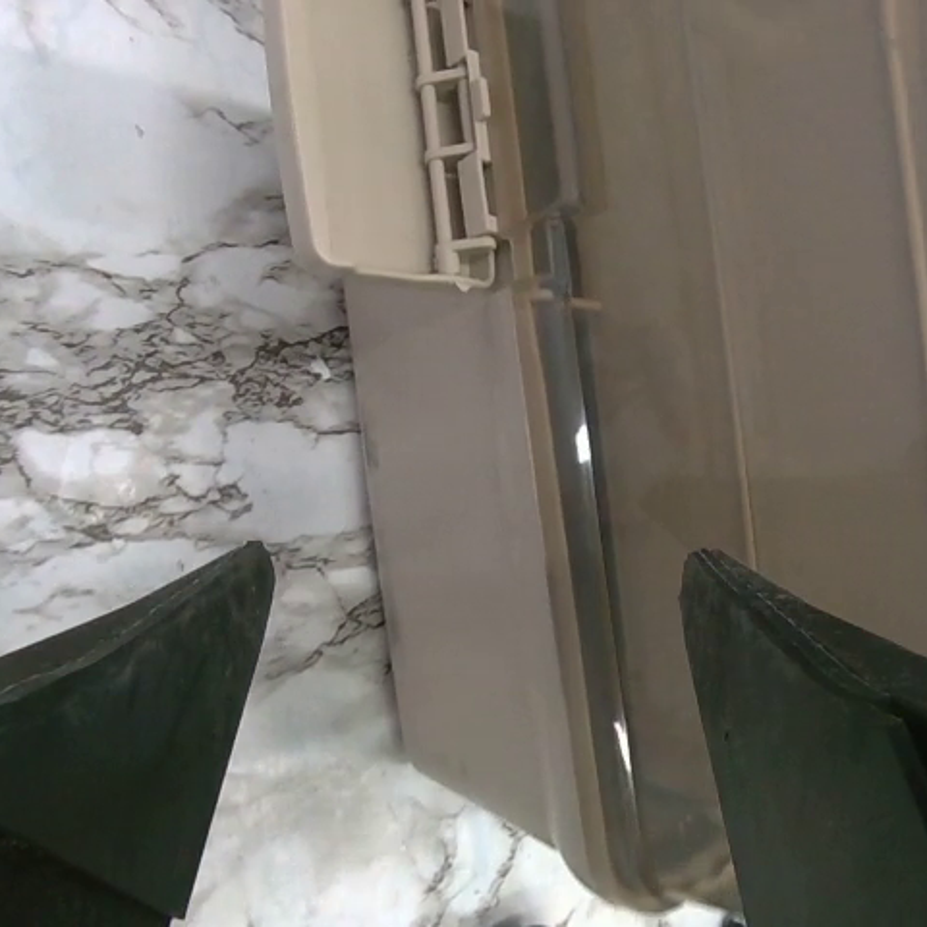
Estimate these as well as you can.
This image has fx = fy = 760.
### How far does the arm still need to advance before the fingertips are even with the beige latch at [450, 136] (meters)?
0.111 m

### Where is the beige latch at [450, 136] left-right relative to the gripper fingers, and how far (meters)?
Left by 0.009 m

